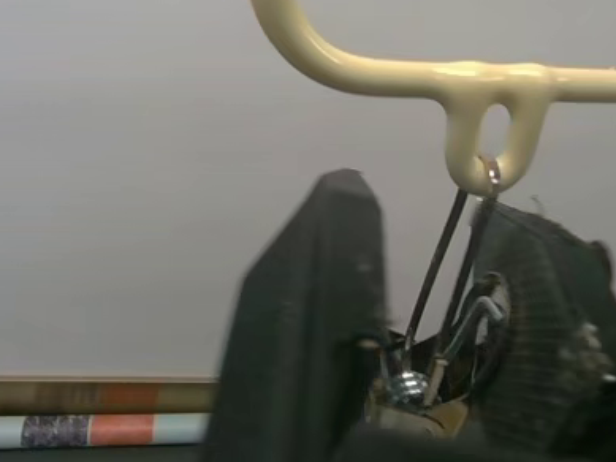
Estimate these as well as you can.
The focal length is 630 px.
<question>Which is further off, the spot at (x=515, y=76) or the spot at (x=580, y=439)?</question>
<answer>spot at (x=515, y=76)</answer>
<question>what is distance of the spot at (x=556, y=418) to the camera
I need it in cm. Leave out the unit.</question>
<answer>6.9</answer>
<question>How far off is the spot at (x=531, y=295) from the spot at (x=515, y=76)? I need it in cm. Leave out the unit.</question>
<answer>4.1</answer>
<question>Given 20 cm, is the spot at (x=539, y=299) nearer the camera than that? (Y/N)</question>
<answer>Y.</answer>
<question>How far is the spot at (x=361, y=404) from me, looking through this camera? I need it in cm. Leave out the unit.</question>
<answer>6.9</answer>
